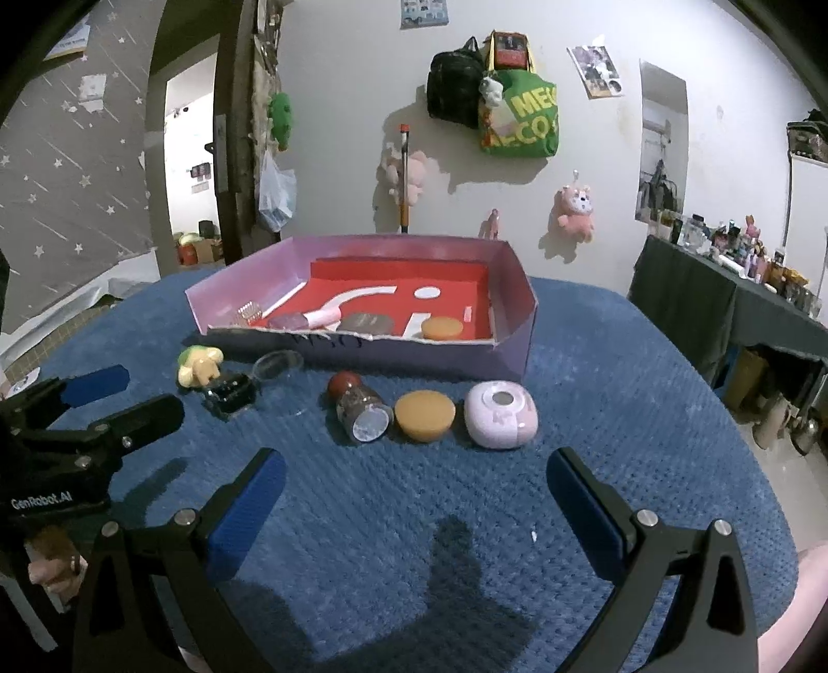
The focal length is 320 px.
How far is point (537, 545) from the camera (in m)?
0.129
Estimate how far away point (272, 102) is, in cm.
81.6
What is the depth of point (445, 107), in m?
0.942
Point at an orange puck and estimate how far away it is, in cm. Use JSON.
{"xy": [425, 414], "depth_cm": 19.1}
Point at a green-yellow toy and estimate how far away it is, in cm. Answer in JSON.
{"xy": [197, 364], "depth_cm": 21.7}
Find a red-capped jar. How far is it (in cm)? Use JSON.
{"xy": [357, 407], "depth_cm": 18.4}
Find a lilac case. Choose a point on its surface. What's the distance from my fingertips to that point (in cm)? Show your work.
Where the fingertips would meet: at (417, 446), depth: about 12.9 cm
Lilac case: at (500, 413), depth: about 18.1 cm
Forward = object depth - fingertip depth = 18.1 - 12.9 = 5.2 cm
Right of the fingertips: about 5.0 cm
Down from the fingertips: about -0.4 cm
Distance = sqrt(forward^2 + right^2 + down^2) = sqrt(5.2^2 + 5.0^2 + (-0.4)^2) = 7.2 cm
